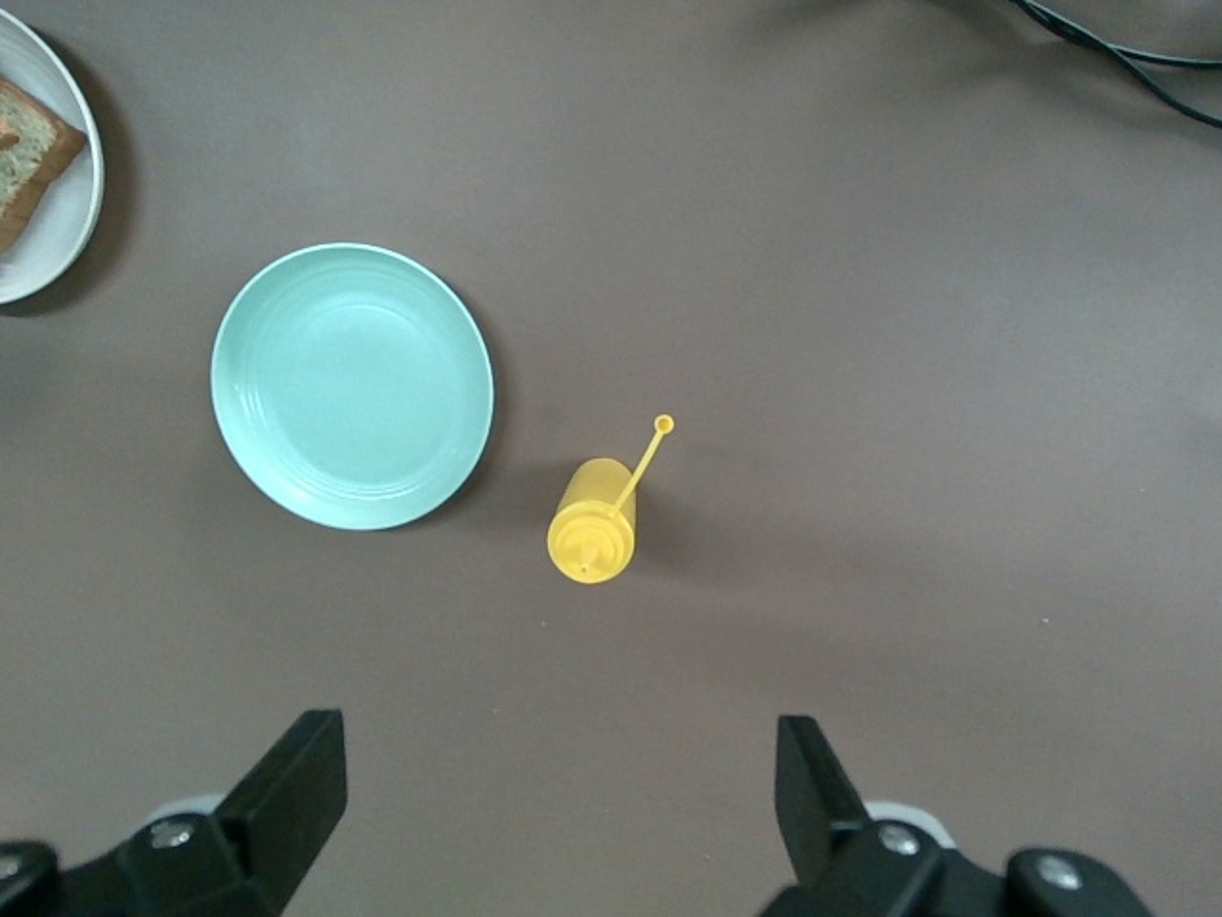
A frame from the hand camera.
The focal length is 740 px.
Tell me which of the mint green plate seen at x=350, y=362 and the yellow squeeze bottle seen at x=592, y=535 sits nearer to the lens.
yellow squeeze bottle
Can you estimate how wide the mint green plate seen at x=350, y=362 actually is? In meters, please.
0.196
